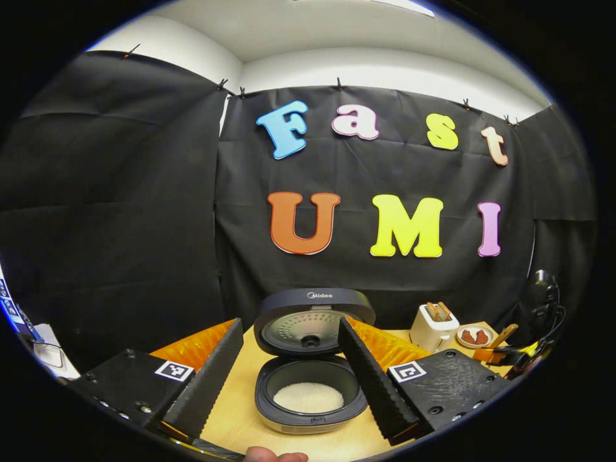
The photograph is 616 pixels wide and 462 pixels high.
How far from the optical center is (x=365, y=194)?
82.1 centimetres

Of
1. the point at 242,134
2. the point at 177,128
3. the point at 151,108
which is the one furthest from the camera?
the point at 242,134

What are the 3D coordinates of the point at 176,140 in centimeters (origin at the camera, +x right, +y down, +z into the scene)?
(-53.6, -42.8, 64.0)

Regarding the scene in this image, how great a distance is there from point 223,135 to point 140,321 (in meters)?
1.04

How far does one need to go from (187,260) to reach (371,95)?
4.029 feet

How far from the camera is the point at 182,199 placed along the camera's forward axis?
2.345 feet

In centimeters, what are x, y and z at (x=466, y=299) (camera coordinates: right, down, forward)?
(73.8, 35.2, 68.0)

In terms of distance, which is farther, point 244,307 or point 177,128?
point 244,307

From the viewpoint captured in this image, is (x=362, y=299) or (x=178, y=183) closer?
(x=362, y=299)

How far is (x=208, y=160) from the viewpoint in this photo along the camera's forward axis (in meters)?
0.82

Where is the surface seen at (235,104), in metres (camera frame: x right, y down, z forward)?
(-0.383, -0.786, 0.867)

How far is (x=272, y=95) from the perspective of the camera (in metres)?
0.84

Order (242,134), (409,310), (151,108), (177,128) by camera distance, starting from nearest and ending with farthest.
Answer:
(151,108) < (177,128) < (409,310) < (242,134)

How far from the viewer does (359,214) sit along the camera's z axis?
2.713ft

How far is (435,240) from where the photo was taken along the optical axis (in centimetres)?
76.7

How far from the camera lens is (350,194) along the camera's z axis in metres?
0.83

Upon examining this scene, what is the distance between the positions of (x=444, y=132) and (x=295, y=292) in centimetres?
103.3

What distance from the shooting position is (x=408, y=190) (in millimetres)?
785

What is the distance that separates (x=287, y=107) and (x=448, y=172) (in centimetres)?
84.1

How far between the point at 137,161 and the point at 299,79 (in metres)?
0.95

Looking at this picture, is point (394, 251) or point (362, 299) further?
point (394, 251)

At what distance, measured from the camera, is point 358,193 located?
2.712ft

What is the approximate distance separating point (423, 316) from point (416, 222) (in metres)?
0.44
